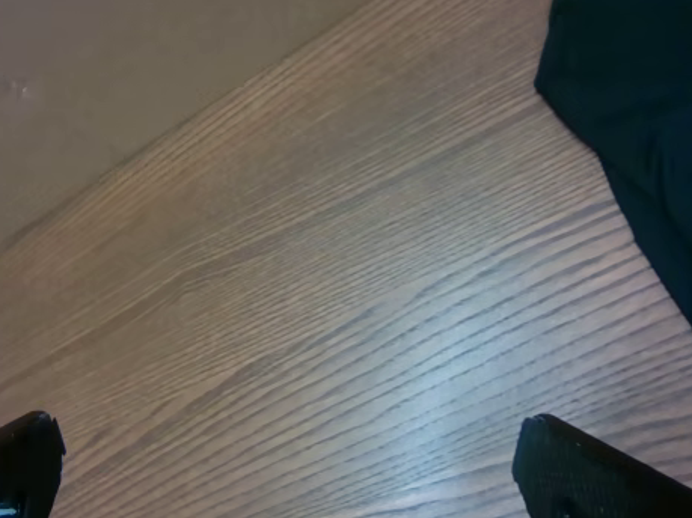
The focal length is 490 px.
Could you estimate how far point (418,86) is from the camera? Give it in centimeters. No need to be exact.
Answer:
about 40 cm
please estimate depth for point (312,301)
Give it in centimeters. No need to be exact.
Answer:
about 38 cm
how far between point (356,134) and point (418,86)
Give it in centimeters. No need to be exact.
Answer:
about 6 cm
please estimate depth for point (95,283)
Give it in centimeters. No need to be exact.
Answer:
about 46 cm
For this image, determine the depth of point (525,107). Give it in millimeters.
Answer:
about 369 mm
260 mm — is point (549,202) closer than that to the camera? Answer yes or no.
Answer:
no
